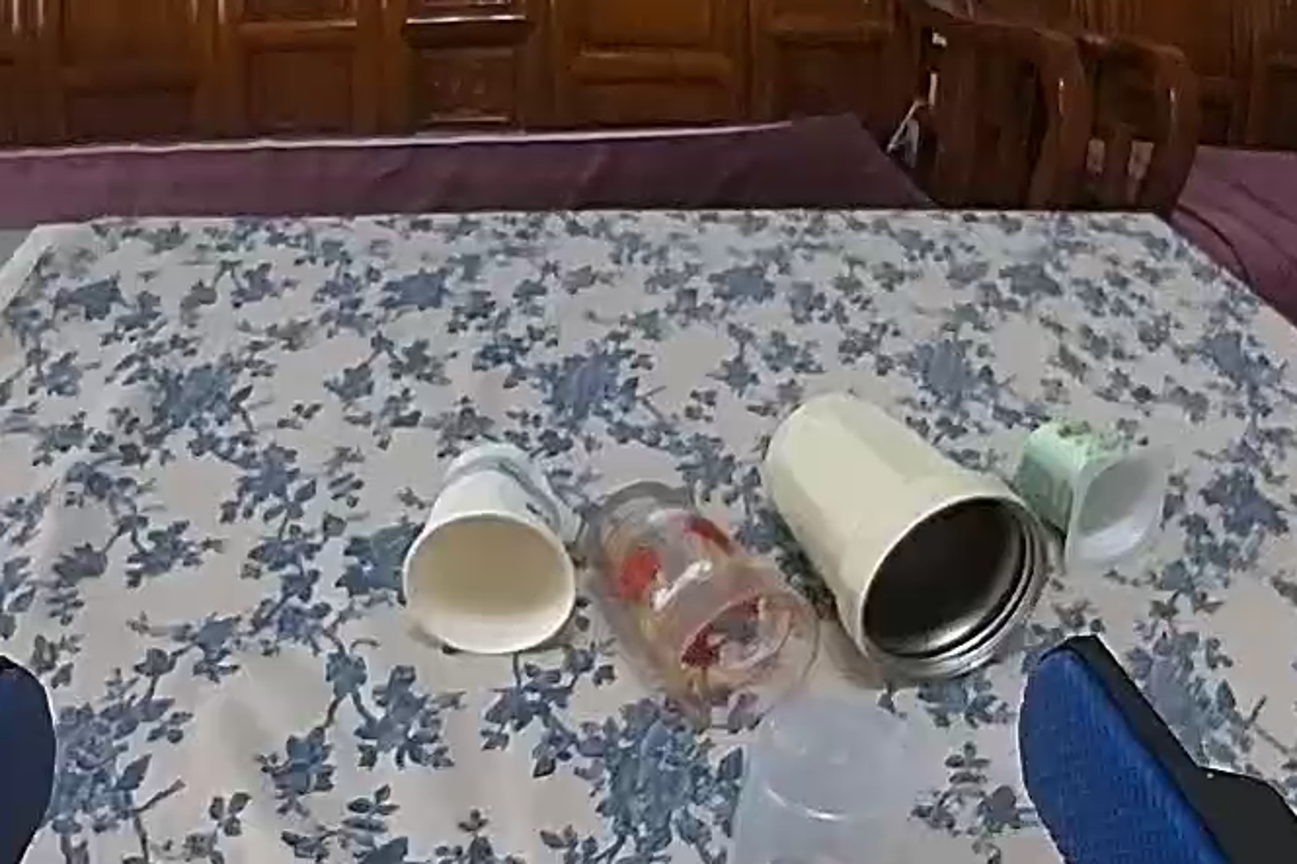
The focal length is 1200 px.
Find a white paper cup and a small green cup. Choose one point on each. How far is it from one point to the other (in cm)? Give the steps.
White paper cup: at (488, 576), depth ~ 49.2 cm
Small green cup: at (1093, 492), depth ~ 53.2 cm
Offset in the image plane ~ 28.9 cm
Depth offset = 53.2 - 49.2 = 4.0 cm
Straight-line distance = sqrt(offset in the image plane**2 + depth offset**2) = sqrt(28.9**2 + 4.0**2) = 29.2 cm
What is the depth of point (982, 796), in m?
0.415
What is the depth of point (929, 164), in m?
1.397
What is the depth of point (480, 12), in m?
1.551
